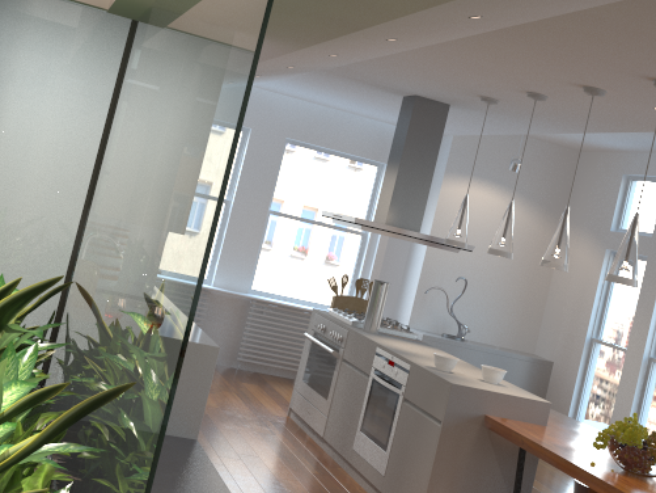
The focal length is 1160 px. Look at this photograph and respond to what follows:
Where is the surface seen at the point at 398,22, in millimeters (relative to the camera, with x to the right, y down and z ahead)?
(266, -842, 4329)

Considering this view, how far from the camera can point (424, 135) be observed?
326 inches

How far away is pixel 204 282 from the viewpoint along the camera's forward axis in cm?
1075

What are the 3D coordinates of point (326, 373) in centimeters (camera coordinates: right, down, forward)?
(0, 88, 821)

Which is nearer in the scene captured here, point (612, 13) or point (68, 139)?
point (612, 13)

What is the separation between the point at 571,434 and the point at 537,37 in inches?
87.8

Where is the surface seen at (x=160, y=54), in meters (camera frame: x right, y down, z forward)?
(-0.63, -0.72, 4.39)

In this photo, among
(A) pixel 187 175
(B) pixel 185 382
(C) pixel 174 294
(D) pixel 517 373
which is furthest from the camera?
(D) pixel 517 373

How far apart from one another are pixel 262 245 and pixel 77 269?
532 centimetres

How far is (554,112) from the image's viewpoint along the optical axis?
7373 mm

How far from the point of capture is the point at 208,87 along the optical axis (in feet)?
9.96

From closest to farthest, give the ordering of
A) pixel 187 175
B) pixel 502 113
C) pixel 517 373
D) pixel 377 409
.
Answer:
pixel 187 175
pixel 377 409
pixel 502 113
pixel 517 373

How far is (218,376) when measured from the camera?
10054 mm

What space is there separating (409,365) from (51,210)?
2196 mm

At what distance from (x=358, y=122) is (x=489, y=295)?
2.03 metres

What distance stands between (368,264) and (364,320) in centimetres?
310

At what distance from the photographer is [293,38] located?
5230mm

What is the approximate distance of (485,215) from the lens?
35.2 ft

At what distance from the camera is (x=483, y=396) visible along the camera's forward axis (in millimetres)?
6161

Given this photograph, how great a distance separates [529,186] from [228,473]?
17.0 ft

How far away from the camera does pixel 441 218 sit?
1063cm

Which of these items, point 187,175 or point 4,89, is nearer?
point 187,175
